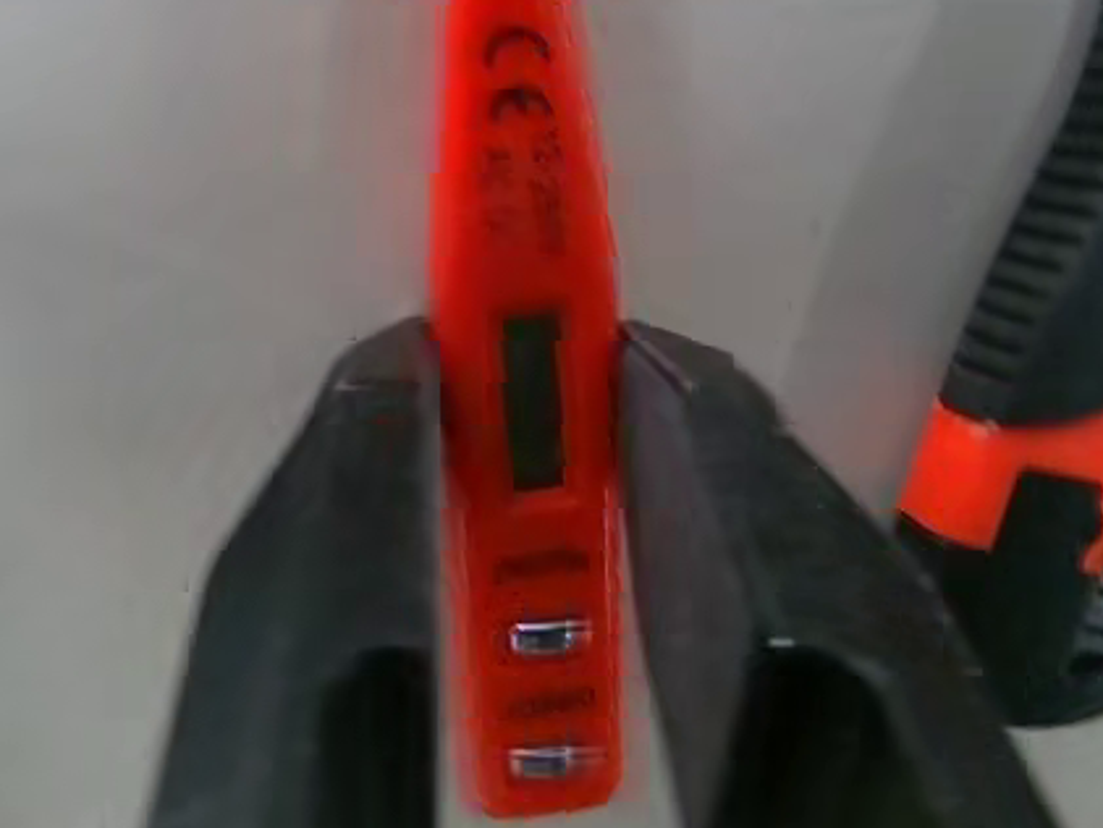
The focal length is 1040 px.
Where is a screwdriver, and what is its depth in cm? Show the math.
Location: (525, 313)
Edge pixels: (430, 244), (611, 242)
Size in pixels = √((611 - 430)² + (244 - 242)²) = 181 px
Real size ≈ 1.6 cm
Distance = focal length × real size / size in pixels = 1040 × 1.6 / 181 = 9.2 cm
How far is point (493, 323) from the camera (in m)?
0.092
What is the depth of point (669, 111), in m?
0.099
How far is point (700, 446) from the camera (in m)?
0.073
